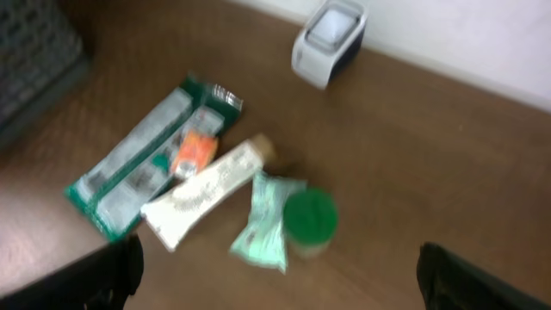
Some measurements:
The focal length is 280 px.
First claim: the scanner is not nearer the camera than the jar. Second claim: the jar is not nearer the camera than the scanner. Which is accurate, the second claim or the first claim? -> The first claim
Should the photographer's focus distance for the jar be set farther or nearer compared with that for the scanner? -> Nearer
